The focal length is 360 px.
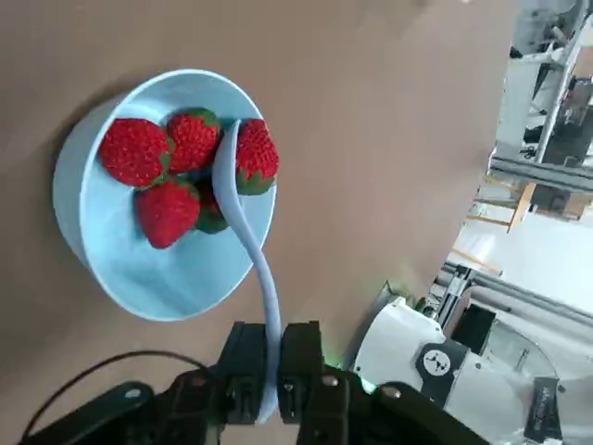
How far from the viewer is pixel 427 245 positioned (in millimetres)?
734

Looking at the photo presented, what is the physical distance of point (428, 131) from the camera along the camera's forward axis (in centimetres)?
53.2

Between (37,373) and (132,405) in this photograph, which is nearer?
(132,405)

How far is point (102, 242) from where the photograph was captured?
0.180 metres

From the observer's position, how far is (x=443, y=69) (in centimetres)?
50.0

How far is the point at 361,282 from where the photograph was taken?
1.680 feet

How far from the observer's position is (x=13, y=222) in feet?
0.518

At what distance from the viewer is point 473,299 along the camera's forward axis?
381.4 cm

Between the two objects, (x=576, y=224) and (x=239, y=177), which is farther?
(x=576, y=224)

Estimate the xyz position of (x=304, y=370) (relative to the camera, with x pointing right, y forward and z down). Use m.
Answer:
(0.002, 0.114, 0.046)

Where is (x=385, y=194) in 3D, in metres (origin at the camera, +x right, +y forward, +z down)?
(0.116, 0.480, -0.043)

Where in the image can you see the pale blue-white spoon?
[256,256]

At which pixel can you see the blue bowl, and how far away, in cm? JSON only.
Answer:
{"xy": [149, 263], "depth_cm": 20.3}

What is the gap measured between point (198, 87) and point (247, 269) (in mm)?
104

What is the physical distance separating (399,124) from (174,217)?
345 millimetres

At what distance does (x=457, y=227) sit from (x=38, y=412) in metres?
0.911

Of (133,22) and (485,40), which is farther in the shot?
(485,40)

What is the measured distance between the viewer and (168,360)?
0.854 feet

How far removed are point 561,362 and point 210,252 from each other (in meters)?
4.078
